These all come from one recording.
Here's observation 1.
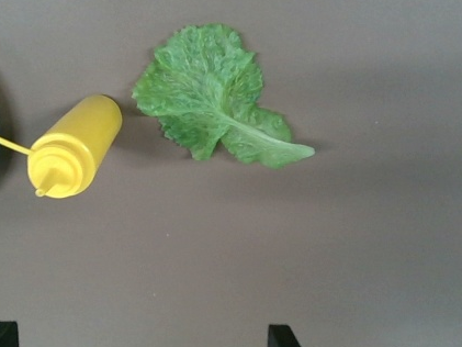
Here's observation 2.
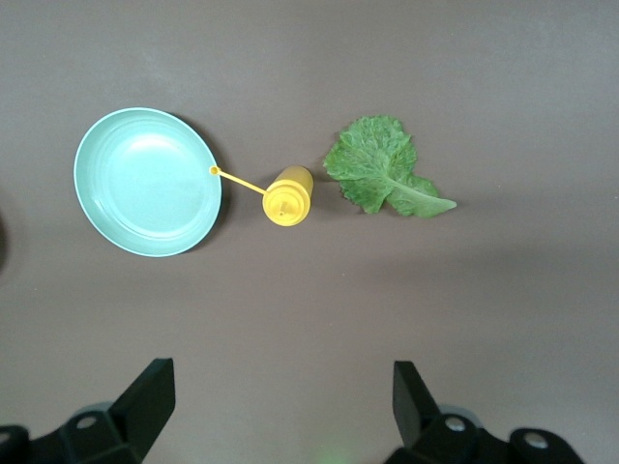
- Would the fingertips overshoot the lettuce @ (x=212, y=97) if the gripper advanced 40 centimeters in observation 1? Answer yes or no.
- yes
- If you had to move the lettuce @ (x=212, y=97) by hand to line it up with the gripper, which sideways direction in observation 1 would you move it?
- left
